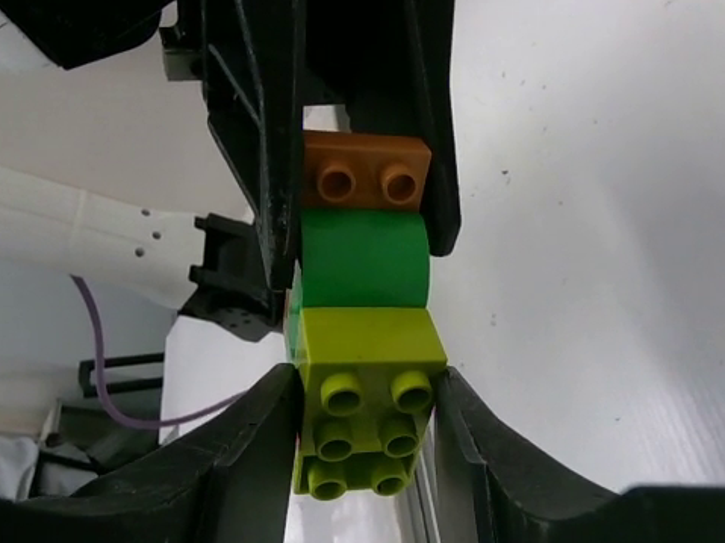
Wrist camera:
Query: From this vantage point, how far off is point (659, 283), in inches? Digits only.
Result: 11.6
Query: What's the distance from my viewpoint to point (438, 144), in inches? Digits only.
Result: 6.0
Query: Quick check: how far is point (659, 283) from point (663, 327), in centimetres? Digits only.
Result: 2.3
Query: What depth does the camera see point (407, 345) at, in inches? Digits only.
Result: 5.2
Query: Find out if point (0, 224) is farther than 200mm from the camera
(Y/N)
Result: Y
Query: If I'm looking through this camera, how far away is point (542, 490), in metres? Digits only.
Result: 0.071
